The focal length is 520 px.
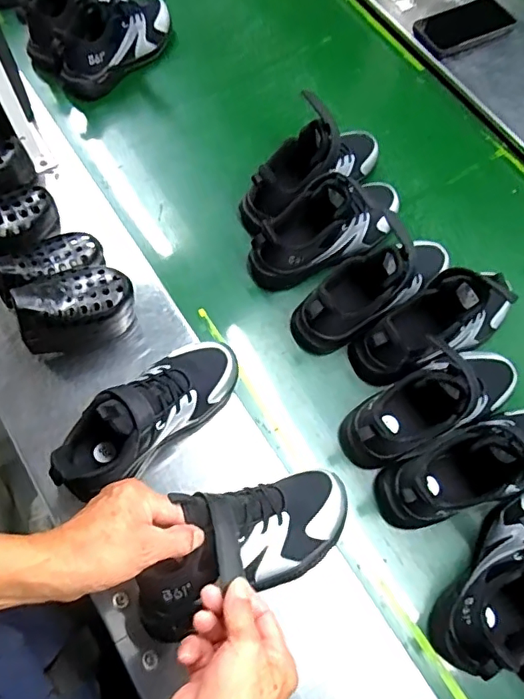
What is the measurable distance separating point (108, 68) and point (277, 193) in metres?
0.352

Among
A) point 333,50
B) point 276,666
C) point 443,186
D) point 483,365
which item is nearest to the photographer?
point 276,666

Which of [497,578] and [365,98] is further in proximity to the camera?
[365,98]

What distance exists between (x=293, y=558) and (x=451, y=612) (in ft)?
0.613

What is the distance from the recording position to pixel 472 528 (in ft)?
1.988

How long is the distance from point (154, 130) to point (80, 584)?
25.91 inches

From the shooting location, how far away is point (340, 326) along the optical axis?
62.3 centimetres

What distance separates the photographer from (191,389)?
0.539 meters

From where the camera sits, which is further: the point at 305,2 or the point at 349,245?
the point at 305,2

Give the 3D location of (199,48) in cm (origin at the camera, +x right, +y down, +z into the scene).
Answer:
(-10.5, -50.5, 86.3)

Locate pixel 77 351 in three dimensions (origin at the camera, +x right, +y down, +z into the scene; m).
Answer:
(-0.220, 0.003, 0.612)

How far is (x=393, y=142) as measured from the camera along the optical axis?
795 millimetres

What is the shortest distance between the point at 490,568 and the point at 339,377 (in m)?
0.264

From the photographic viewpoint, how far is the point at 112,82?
79.5 cm

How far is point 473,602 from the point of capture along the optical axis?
1.675ft

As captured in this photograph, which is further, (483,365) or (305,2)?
(305,2)

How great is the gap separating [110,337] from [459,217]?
20.59 inches

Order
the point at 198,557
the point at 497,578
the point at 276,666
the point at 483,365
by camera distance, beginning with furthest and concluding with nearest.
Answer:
the point at 483,365
the point at 497,578
the point at 198,557
the point at 276,666

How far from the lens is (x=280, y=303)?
0.695m

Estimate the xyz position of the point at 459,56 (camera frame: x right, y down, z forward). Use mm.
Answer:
(313, -463, 817)

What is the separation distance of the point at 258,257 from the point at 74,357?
25.5 centimetres

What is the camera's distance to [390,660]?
0.516 metres

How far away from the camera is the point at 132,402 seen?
50.4 centimetres
